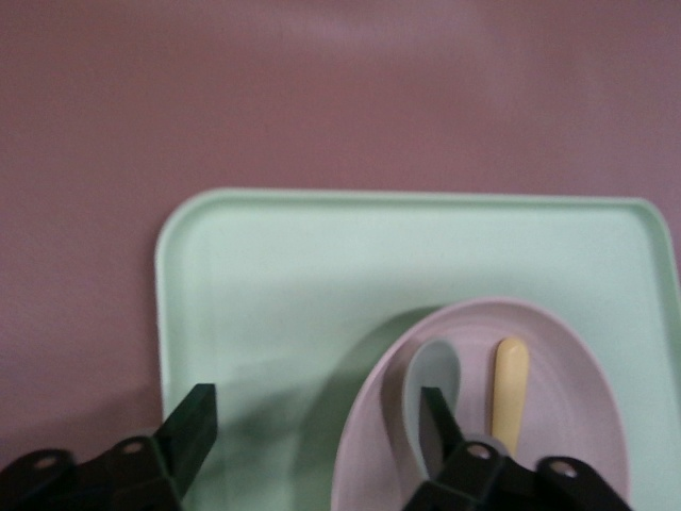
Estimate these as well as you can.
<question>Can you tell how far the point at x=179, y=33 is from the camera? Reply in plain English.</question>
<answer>The point at x=179, y=33 sits 211 millimetres from the camera.</answer>
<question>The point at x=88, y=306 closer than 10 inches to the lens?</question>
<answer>Yes.</answer>
